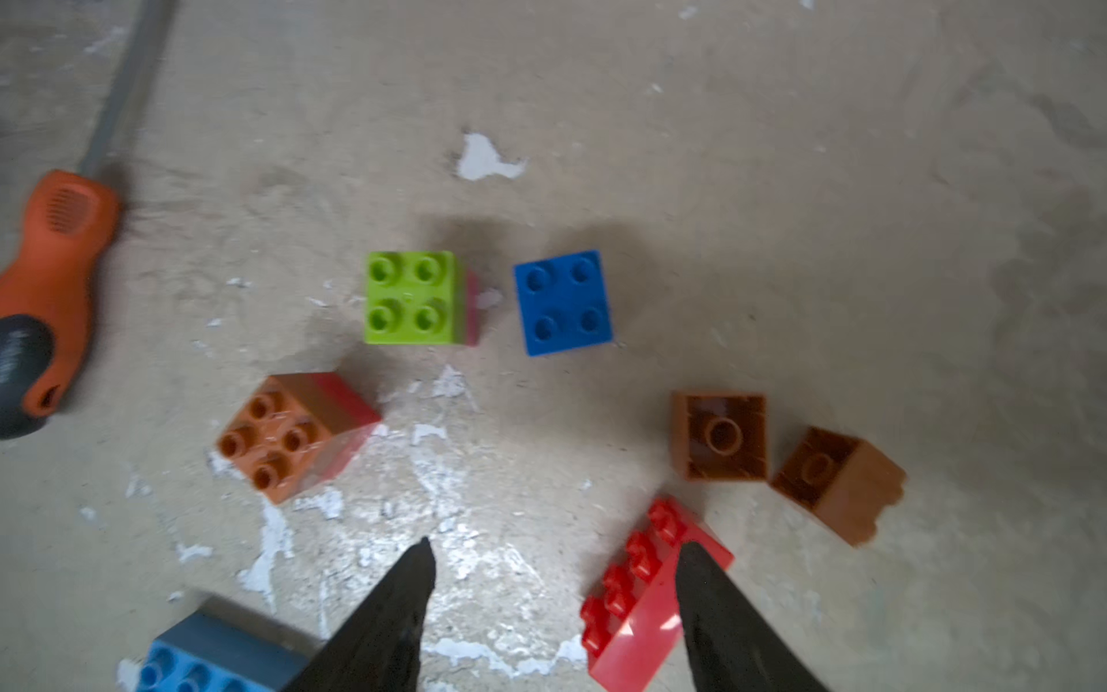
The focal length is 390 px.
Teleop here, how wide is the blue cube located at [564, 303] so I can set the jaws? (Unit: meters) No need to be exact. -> 0.03 m
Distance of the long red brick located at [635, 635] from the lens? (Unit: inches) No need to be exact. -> 6 in
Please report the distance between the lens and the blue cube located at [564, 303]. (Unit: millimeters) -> 138 mm
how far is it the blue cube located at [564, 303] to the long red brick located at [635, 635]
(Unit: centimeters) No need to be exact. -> 11 cm
